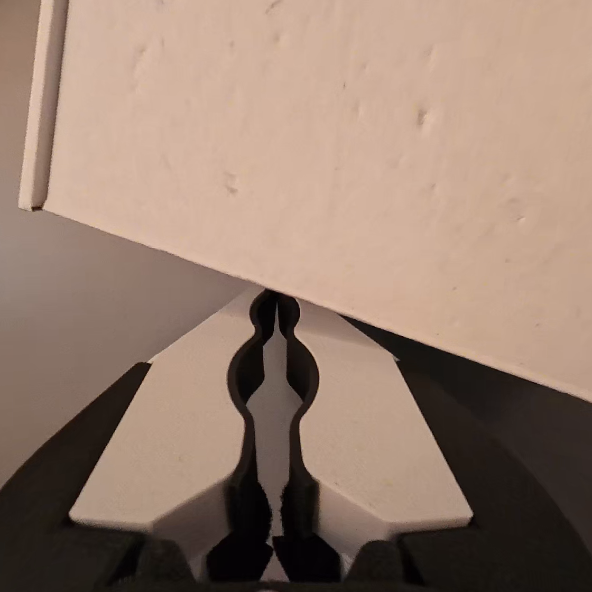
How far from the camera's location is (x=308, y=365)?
0.099m

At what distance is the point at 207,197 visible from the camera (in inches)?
3.92

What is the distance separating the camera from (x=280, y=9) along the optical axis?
90 millimetres

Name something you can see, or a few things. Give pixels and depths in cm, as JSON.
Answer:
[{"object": "white mailer box", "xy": [404, 61], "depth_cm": 8.6}]

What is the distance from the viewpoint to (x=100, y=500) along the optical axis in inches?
2.54

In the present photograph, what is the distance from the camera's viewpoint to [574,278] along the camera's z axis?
8.6cm

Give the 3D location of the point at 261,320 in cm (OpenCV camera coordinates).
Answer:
(-1.0, 0.7, 11.8)

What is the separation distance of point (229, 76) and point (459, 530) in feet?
0.315

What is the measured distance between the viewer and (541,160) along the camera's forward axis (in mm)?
84

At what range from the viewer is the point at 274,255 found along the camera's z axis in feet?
0.323

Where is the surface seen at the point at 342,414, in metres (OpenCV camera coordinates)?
(0.009, 0.023, 0.082)

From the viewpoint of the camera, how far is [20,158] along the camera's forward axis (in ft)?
0.581
